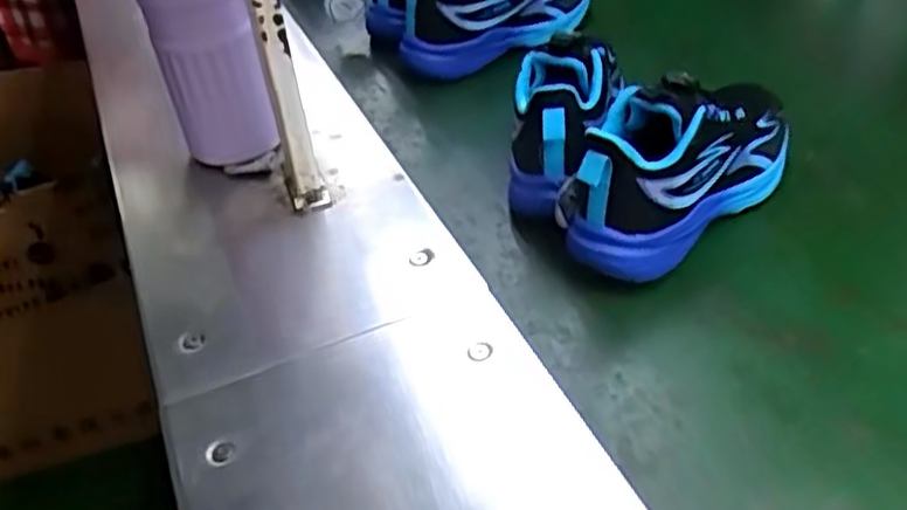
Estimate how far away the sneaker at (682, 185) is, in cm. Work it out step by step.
Edge pixels: (564, 184), (779, 182)
Physical size across the line of sight: about 16.9 cm
Apparent size = sqrt((779 - 564)^2 + (184 - 182)^2) = 215 px
Focal length: about 810 px
Distance from the camera = focal length * physical size / apparent size = 810 * 16.9 / 215 = 63.7 cm
